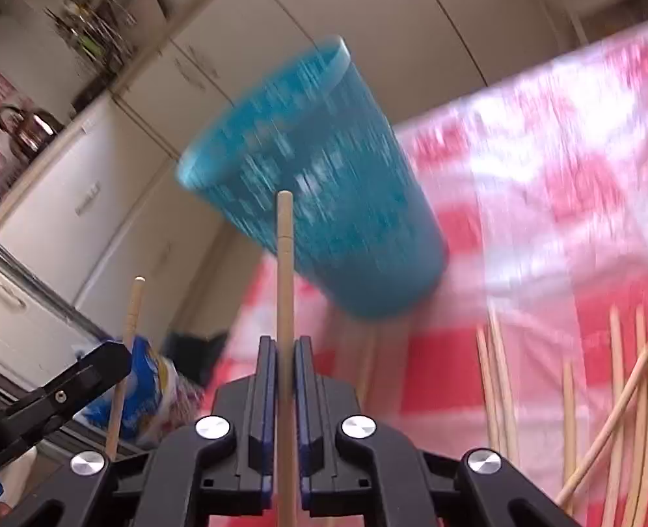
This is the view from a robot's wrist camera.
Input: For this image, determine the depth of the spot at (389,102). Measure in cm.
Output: Approximately 112.2 centimeters.
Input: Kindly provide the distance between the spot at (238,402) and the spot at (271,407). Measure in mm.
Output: Approximately 8 millimeters.
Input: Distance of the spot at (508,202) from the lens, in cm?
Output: Approximately 26.9 centimeters.
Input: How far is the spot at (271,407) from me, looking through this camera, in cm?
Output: Approximately 9.0 centimeters.
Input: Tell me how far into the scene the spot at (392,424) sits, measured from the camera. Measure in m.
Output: Approximately 0.220 meters.
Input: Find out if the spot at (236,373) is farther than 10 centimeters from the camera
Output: Yes.
